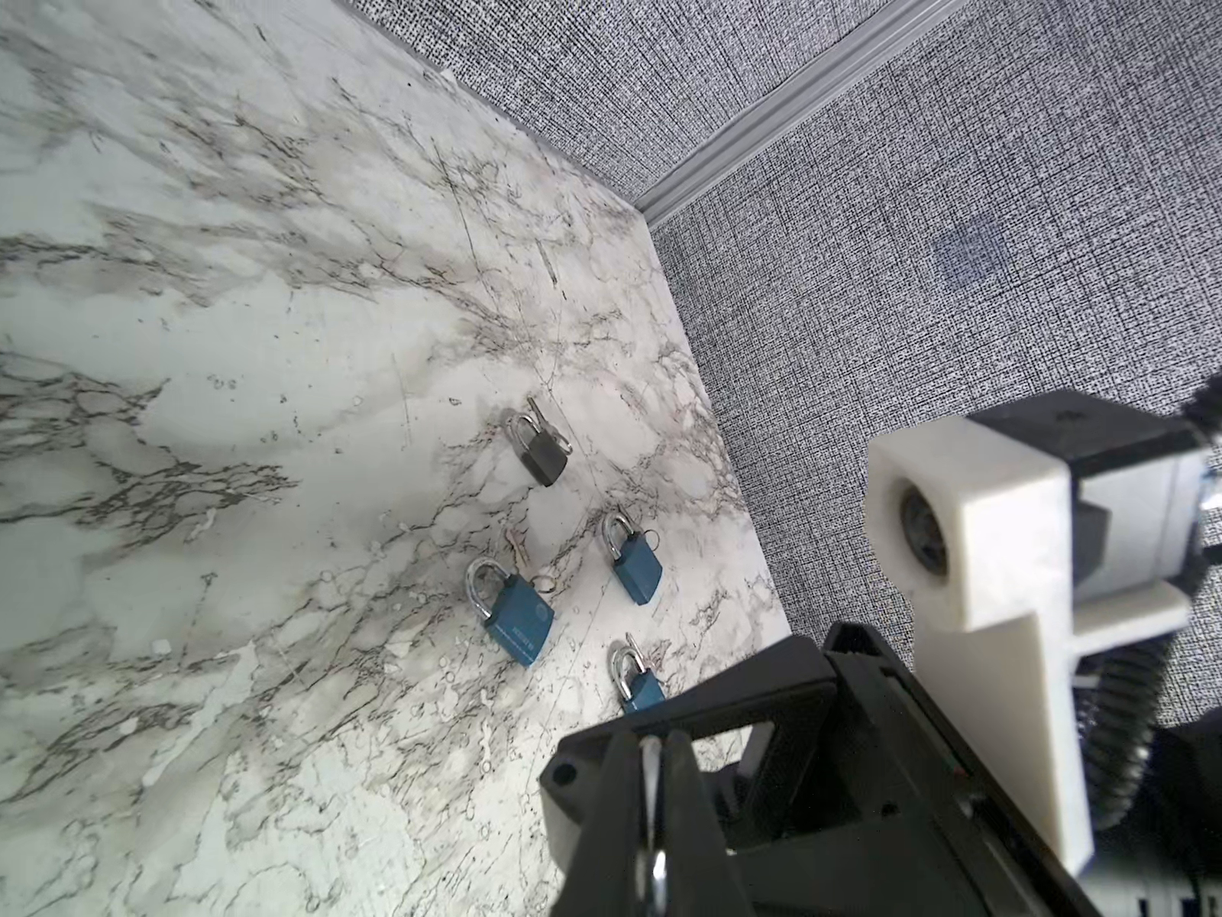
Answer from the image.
Question: To reach the dark padlock seen at column 544, row 447, which vertical direction in the picture must the small padlock seen at column 519, row 616 travel?
Answer: Up

Question: Is the width of the small padlock seen at column 519, row 616 too great for fingers that open to 2 cm?
Answer: Yes

Question: In this photo, which way must the blue padlock seen at column 632, row 682 travel vertically to reach the dark padlock seen at column 544, row 447: up or down?
Answer: Up

